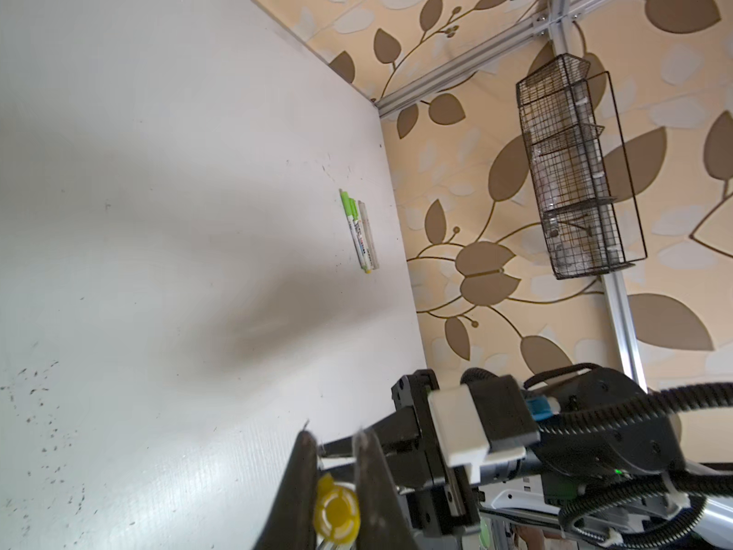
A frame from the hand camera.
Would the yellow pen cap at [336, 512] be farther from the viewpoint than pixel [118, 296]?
nope
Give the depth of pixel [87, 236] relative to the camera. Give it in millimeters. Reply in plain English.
Along the camera's viewing axis, pixel [87, 236] is 216 millimeters out.
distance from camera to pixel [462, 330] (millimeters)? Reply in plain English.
Seen from the camera, pixel [462, 330] lies at a depth of 836 millimeters.
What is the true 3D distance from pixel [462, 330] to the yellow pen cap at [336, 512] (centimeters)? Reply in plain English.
Between pixel [462, 330] and the yellow pen cap at [336, 512], the distance is 81.0 centimeters.
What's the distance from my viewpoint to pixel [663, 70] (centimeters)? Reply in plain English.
Pixel [663, 70] sits 63.3 centimeters from the camera.
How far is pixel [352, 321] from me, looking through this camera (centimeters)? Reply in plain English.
From the lens, pixel [352, 321] is about 53.3 centimeters away.
